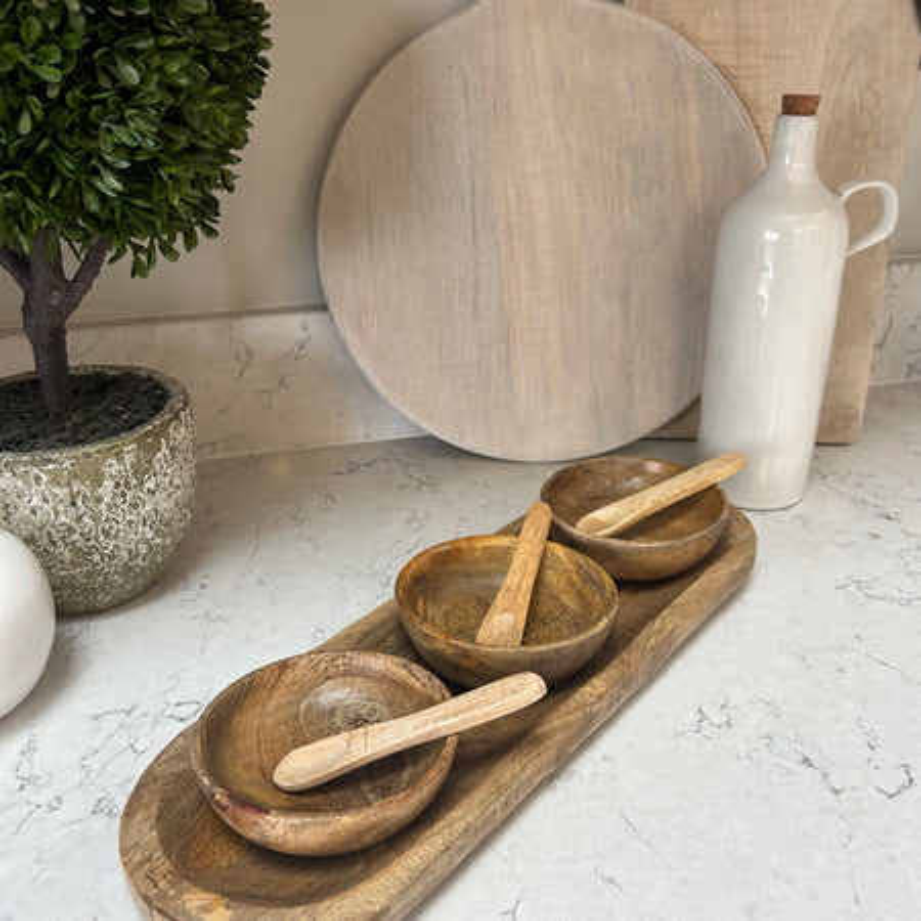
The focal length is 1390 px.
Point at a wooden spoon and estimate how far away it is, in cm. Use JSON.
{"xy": [406, 731], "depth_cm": 60.6}
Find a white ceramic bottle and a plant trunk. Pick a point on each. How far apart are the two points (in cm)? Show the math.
White ceramic bottle: pixel (776, 314), depth ≈ 82.6 cm
Plant trunk: pixel (50, 357), depth ≈ 75.0 cm
Difference in the image plane ≈ 41.1 cm
Depth difference = 82.6 - 75.0 = 7.6 cm
Total distance = √(difference in the image plane² + depth difference²) = √(41.1² + 7.6²) = 41.8 cm
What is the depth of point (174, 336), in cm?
89.4
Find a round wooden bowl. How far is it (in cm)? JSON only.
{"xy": [310, 719], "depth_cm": 64.4}
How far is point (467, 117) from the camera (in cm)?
87.0
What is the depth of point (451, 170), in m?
0.88
